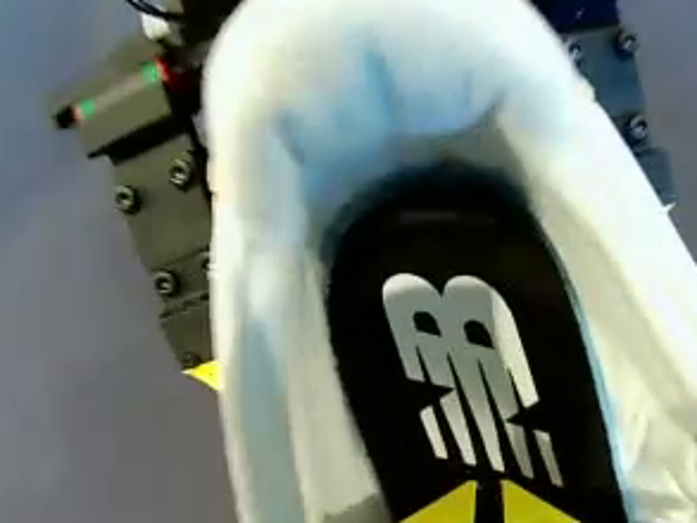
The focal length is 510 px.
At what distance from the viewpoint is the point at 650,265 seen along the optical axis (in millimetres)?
66

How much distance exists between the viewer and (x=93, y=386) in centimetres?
17.6

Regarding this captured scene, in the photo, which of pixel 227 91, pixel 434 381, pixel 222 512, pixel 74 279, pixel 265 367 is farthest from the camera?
pixel 74 279

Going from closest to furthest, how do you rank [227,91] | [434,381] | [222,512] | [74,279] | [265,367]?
[227,91] < [265,367] < [434,381] < [222,512] < [74,279]

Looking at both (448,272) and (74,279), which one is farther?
(74,279)

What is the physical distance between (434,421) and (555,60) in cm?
7.8

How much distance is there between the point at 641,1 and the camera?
18.0 cm

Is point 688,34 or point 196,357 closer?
point 196,357

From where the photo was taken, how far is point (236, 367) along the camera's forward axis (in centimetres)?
7.7

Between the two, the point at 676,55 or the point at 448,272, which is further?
the point at 676,55

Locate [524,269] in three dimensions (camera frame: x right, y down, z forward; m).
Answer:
(0.034, 0.002, 0.094)

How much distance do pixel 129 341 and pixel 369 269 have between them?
119 millimetres

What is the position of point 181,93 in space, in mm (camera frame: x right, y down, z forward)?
(-38, -35, 101)

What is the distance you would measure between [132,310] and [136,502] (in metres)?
0.07

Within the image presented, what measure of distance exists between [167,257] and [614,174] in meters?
0.09

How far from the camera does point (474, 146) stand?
7.9cm

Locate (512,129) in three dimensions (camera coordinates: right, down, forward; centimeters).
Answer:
(2.3, -2.0, 6.9)

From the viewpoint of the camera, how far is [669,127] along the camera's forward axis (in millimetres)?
160

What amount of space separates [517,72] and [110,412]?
17.9cm

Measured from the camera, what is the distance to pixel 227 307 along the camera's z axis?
76mm

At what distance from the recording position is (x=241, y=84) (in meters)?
0.06

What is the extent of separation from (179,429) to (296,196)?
0.12m

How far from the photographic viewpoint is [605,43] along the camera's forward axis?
9.3 cm
